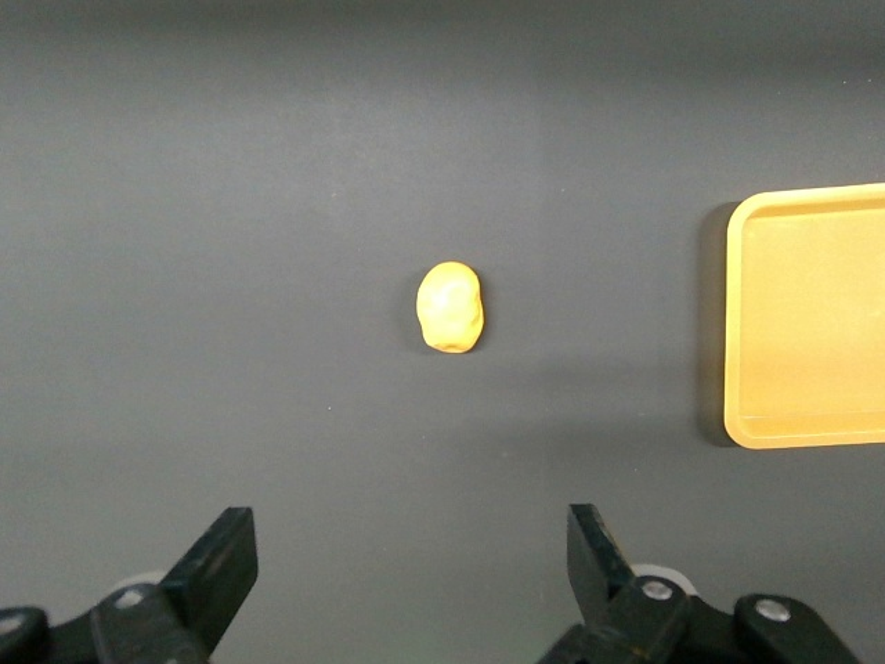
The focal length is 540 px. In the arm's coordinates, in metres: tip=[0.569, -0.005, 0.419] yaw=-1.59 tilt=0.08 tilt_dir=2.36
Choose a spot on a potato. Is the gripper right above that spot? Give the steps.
Potato: at (451, 309)
Where the gripper would land: (458, 344)
Error right in the picture ≈ -0.006 m
Error up in the picture ≈ 0.037 m
Picture right, in the arm's axes = (cos(yaw), sin(yaw)) = (cos(-1.59), sin(-1.59)) = (-0.019, -1.000)
Picture up, in the arm's axes = (-sin(yaw), cos(yaw)) = (1.000, -0.019)
Move = error right × picture right + error up × picture up = -0.006 × (-0.019, -1.000) + 0.037 × (1.000, -0.019) = (0.037, 0.005) m
Target = tip + move = (0.569, -0.005) + (0.037, 0.005) = (0.606, 0.000) m
Length of the move = √(0.037² + 0.005²) = 0.037 m
Lined up (within 0.02 m)? 0.037 ≥ 0.02, so no
